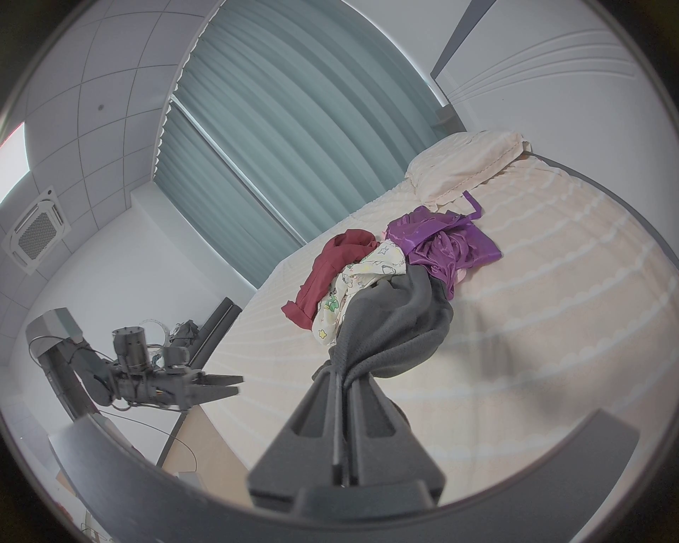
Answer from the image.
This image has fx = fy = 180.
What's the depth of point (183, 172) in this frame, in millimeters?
1805mm
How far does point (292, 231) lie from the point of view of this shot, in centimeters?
200.0cm
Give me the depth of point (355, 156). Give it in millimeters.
1334mm
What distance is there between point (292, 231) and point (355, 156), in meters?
1.056m
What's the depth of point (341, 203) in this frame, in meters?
1.647m
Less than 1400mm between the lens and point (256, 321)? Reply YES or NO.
YES
